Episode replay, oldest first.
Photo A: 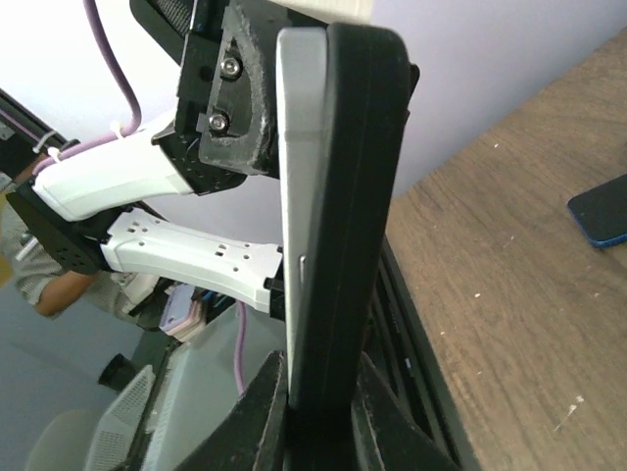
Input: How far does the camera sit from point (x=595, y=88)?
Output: Approx. 489 mm.
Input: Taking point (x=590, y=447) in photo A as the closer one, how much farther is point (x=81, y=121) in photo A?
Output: Approx. 357 mm.
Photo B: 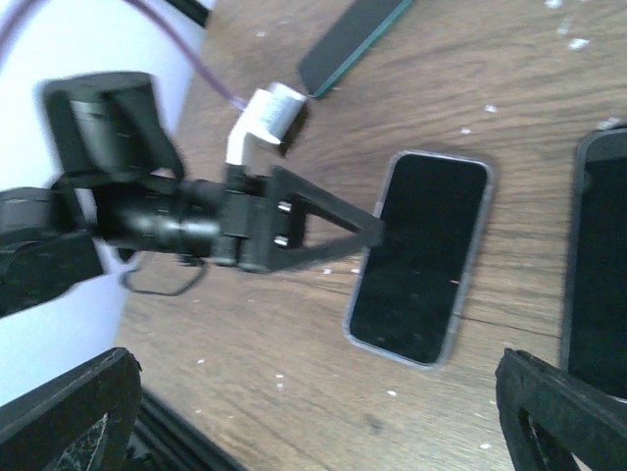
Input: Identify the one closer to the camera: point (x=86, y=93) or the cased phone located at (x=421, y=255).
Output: Point (x=86, y=93).
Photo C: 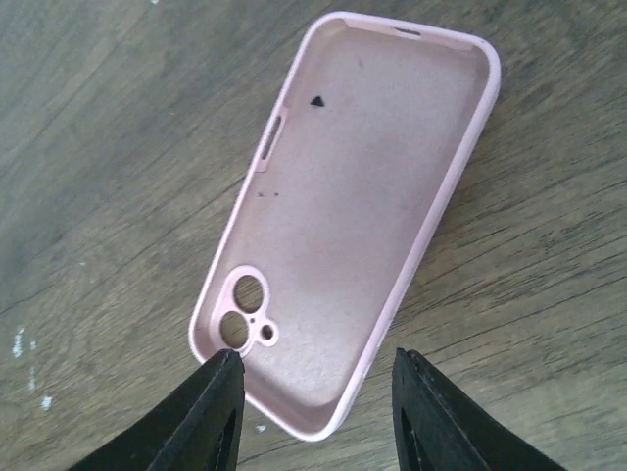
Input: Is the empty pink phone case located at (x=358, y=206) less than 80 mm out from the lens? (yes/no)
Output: No.
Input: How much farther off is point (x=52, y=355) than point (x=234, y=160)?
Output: Approx. 49 mm.
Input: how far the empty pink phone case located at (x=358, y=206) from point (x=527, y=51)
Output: Approx. 76 mm.
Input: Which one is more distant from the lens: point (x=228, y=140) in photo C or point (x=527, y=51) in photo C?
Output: Point (x=228, y=140) in photo C.
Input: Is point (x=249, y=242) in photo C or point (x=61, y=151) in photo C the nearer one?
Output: Point (x=249, y=242) in photo C.
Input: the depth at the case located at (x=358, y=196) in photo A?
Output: Approx. 57 mm.
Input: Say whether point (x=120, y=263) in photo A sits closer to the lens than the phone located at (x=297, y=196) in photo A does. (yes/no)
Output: No.
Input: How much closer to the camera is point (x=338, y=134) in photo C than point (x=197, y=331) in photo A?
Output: 690 mm.
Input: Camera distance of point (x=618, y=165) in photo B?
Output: Approx. 212 mm.
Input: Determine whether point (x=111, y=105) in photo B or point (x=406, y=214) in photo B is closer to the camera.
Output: Point (x=111, y=105) in photo B.
